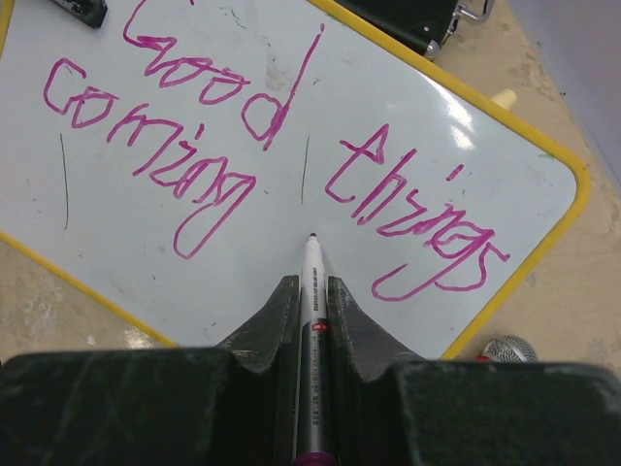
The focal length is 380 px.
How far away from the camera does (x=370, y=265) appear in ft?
0.657

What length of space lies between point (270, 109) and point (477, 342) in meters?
0.341

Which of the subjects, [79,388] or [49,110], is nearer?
[79,388]

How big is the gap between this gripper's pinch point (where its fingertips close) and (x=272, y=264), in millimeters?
64

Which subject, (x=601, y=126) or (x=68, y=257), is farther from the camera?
(x=601, y=126)

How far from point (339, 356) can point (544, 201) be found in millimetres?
152

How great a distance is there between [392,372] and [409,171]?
0.165 m

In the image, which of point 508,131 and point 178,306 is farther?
point 178,306

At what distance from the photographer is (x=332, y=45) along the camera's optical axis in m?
0.180

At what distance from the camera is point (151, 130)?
0.660 ft

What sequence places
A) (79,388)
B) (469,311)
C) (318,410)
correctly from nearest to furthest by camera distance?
(79,388), (318,410), (469,311)

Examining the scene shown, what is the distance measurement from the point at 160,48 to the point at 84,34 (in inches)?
1.65

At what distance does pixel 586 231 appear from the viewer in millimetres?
471

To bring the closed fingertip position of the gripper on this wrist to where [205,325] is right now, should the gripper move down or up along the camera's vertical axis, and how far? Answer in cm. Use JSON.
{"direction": "down", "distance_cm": 3.3}

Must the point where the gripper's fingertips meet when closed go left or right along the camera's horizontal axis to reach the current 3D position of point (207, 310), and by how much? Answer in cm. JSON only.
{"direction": "left", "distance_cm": 6.3}

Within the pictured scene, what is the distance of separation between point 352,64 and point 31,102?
17.6cm

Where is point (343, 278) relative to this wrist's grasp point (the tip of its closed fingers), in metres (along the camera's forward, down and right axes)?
(0.055, 0.003, 0.015)

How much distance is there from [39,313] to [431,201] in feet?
1.152

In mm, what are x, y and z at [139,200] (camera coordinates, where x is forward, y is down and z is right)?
(211, -21, -100)

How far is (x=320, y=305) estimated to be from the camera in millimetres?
121

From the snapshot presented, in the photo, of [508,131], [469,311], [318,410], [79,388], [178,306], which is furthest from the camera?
[178,306]

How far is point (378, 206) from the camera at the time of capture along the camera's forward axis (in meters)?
0.193

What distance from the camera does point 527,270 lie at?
0.187m

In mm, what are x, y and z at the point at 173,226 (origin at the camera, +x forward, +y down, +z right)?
(212, -7, -81)

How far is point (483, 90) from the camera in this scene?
49.2cm

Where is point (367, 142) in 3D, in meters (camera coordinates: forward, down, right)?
(0.187, -0.047, 0.024)

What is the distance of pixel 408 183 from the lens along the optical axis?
0.617ft
